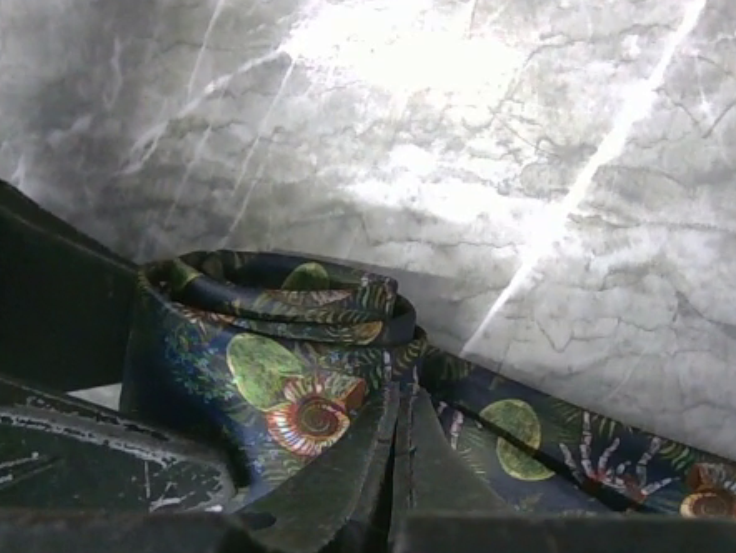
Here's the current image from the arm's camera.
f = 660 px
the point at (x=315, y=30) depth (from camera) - 0.173 metres
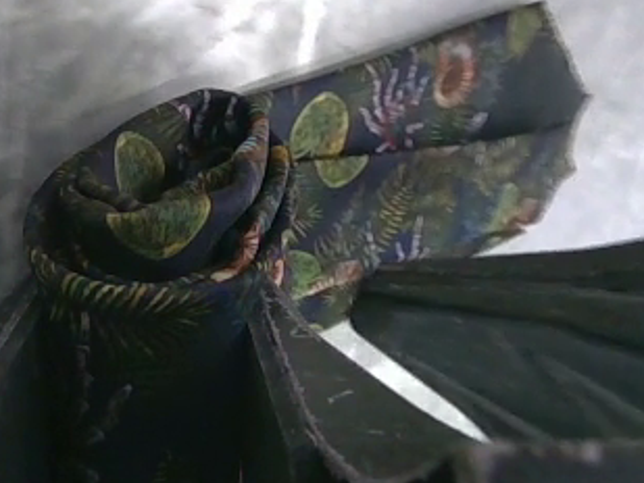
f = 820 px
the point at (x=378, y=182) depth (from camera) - 0.214 metres
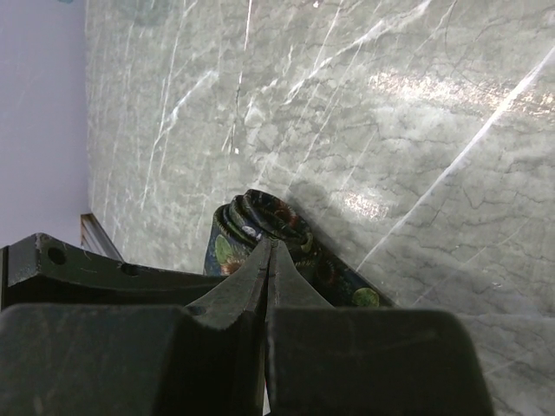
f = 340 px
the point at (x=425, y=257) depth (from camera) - 0.166 metres
